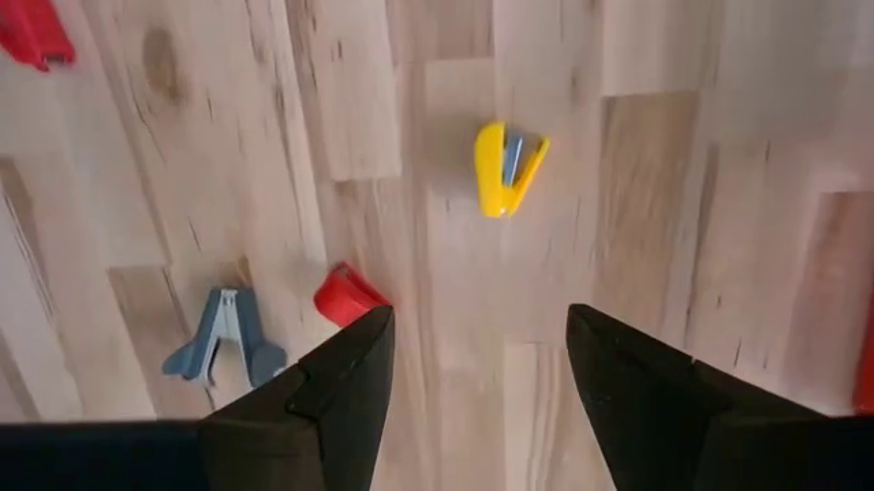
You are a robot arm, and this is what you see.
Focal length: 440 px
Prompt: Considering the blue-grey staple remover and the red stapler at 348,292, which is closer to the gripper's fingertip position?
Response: red stapler

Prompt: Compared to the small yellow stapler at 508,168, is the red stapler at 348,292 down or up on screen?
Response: down

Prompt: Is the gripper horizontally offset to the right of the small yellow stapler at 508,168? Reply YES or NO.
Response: NO

